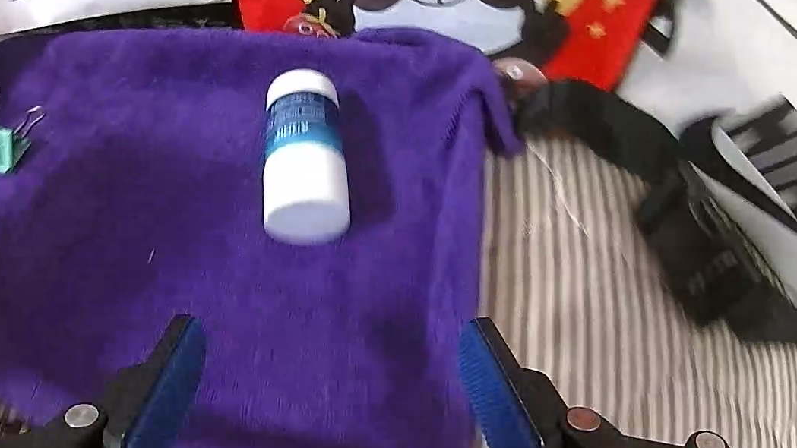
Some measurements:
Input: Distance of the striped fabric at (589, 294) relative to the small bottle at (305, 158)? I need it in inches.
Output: 5.7 in
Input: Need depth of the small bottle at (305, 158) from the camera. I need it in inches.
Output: It's roughly 7.6 in from the lens.
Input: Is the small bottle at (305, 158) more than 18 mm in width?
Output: yes
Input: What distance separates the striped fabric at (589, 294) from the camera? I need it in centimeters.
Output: The camera is 19.2 cm from the striped fabric at (589, 294).
